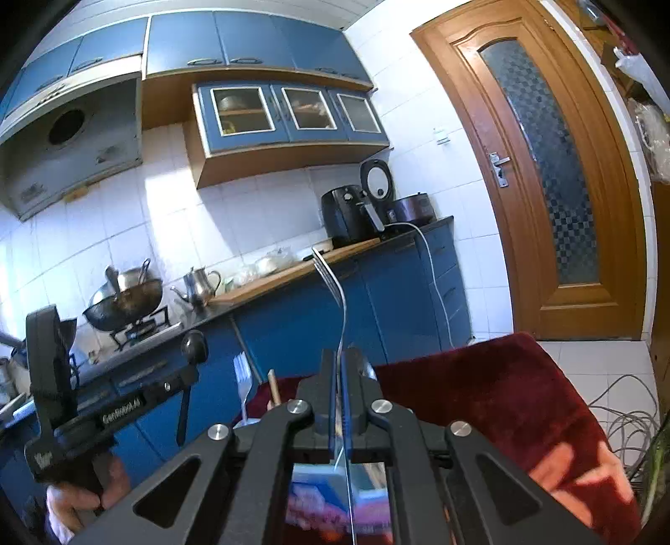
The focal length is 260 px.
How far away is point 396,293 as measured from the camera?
39.89 inches

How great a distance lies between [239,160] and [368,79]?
1.040 m

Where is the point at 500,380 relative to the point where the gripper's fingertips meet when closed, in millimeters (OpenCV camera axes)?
(241, 95, 177)

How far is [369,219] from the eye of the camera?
112.1 cm

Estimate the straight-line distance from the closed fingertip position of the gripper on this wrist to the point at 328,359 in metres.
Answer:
0.020

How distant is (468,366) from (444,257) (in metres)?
1.005

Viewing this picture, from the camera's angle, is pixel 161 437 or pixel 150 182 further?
pixel 150 182

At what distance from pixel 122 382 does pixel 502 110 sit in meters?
1.748

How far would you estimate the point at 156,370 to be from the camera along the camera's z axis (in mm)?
491

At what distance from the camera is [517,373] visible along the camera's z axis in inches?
11.70

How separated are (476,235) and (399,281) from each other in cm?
61.6

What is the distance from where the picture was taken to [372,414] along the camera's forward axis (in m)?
0.075

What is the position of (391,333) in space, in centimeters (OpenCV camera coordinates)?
(22.0, 16.5, 98.8)

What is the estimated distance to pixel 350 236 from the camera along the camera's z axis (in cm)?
113.8

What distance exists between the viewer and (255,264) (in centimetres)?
100.1

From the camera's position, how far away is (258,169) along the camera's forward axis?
1126 mm

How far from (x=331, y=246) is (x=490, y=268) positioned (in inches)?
34.99

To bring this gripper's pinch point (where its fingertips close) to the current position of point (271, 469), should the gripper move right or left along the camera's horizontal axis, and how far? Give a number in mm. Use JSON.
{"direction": "left", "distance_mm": 17}

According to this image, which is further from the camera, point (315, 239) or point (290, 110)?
point (315, 239)

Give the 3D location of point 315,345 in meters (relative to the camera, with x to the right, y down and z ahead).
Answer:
(-0.061, 0.167, 0.776)

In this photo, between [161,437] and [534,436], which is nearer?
[534,436]

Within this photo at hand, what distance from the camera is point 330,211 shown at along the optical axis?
3.911 feet

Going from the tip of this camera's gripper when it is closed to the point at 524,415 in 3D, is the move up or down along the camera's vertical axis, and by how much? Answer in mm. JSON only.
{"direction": "down", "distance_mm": 115}

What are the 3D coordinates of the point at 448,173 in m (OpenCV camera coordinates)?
(0.619, -0.647, 1.212)

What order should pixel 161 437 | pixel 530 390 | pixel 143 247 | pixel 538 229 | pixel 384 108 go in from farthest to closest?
pixel 384 108 > pixel 538 229 > pixel 143 247 > pixel 161 437 > pixel 530 390

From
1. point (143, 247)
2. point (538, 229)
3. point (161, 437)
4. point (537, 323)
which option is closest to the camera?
point (161, 437)

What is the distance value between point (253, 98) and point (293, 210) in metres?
0.637
